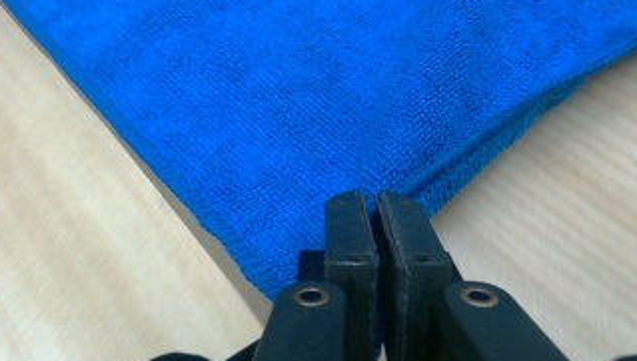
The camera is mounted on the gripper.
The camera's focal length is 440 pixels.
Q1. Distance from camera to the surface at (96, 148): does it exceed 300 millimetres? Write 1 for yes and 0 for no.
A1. 0

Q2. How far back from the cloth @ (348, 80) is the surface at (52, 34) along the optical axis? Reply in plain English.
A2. My estimate is 33 millimetres.

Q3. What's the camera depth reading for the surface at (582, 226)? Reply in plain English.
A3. About 128 millimetres from the camera.

